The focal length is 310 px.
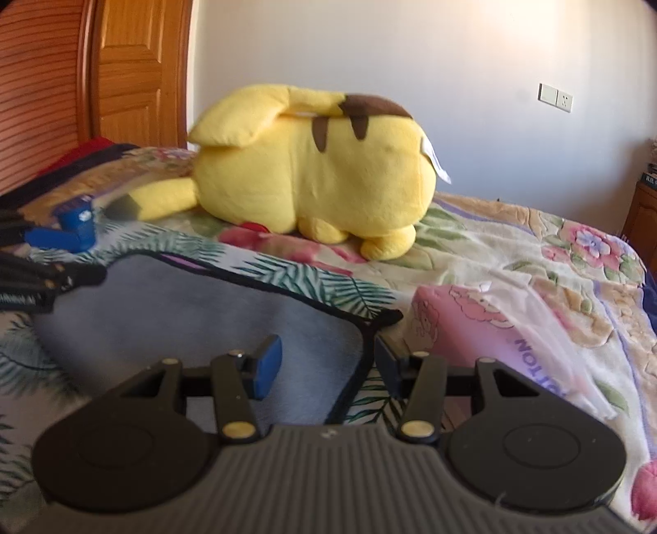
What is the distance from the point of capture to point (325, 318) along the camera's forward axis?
0.258 m

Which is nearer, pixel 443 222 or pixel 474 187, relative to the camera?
pixel 443 222

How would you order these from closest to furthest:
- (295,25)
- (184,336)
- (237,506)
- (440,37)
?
(237,506)
(184,336)
(440,37)
(295,25)

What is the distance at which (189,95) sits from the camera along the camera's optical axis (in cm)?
144.7

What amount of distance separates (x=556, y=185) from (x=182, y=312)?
1505mm

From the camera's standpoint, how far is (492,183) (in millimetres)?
1211

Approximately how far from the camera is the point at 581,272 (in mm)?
427

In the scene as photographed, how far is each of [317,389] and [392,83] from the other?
1.350m

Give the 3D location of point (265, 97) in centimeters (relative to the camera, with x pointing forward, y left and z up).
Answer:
(38.4, 9.4, 25.0)

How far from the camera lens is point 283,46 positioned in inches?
46.92

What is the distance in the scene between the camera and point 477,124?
111.0cm

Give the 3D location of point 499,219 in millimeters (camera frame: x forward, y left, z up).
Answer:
(553, -348, 102)

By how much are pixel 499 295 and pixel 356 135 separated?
27.6 centimetres

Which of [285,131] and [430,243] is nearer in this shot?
[285,131]

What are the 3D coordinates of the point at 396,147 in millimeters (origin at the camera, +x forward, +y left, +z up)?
(359, -84, 155)

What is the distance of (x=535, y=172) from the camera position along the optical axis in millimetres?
1100

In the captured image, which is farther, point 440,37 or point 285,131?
point 440,37

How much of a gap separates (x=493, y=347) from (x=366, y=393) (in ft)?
0.313

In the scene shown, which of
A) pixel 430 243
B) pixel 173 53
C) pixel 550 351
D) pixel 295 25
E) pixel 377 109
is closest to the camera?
pixel 550 351

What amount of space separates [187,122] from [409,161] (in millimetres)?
1688

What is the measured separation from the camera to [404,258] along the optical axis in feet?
1.376

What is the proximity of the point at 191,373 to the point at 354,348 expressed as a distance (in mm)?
157

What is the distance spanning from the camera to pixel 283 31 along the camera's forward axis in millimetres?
1148
